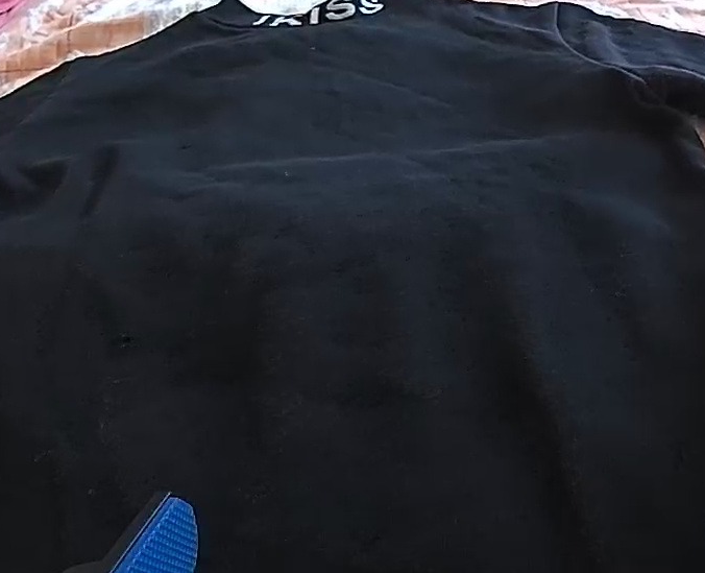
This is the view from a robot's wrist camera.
The distance from the camera to the point at [526, 174] is 25.2 cm.
In this photo, of the point at [487, 275] and the point at [491, 514], the more distant one is the point at [487, 275].
The estimated distance from the point at [526, 174] to the point at [487, 275] is 6.1 cm.
Between the point at [334, 516] and the point at [17, 402], the distance is 13.1 cm.
When the point at [334, 516] and the point at [446, 326] are compared by camera distance, the farther is the point at [446, 326].
The point at [57, 378] sits 21.7 cm from the camera.
The camera's distance to the point at [17, 402] comes out to 21.4 cm.
